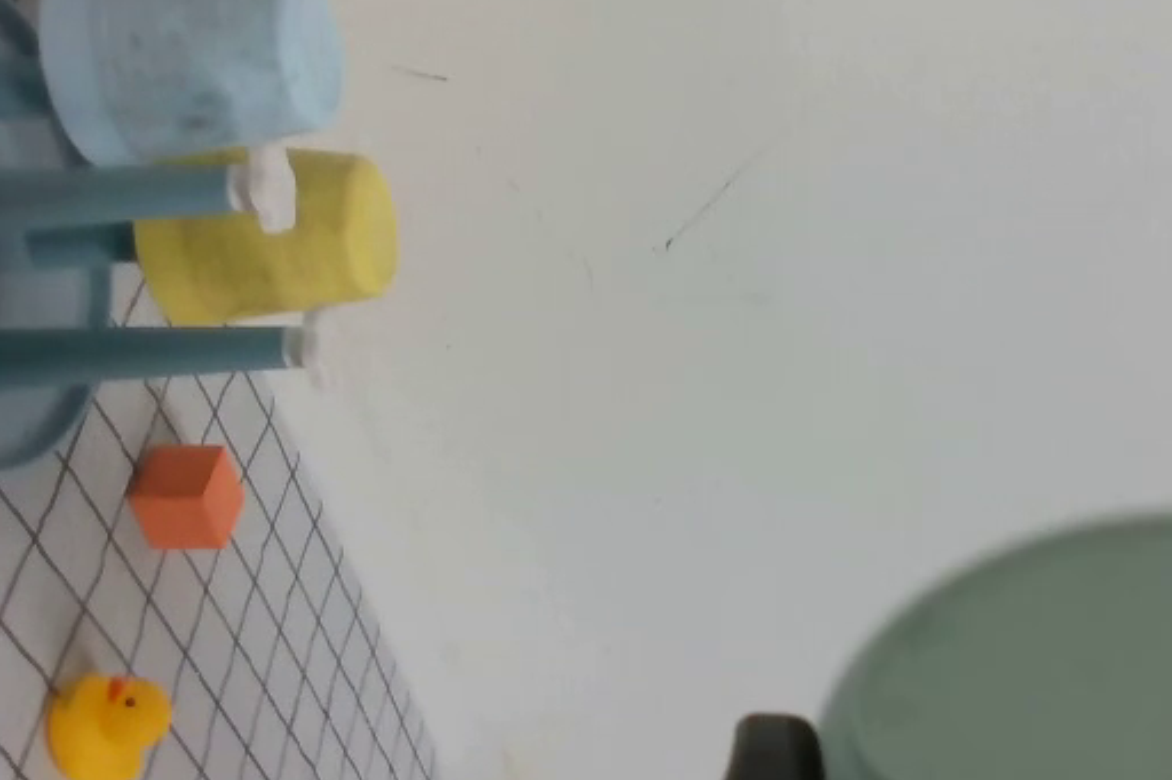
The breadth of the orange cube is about 5.4 cm.
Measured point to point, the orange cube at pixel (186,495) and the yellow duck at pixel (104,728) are 11.7 cm apart.
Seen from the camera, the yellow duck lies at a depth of 56.5 cm.
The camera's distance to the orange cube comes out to 63.6 cm.
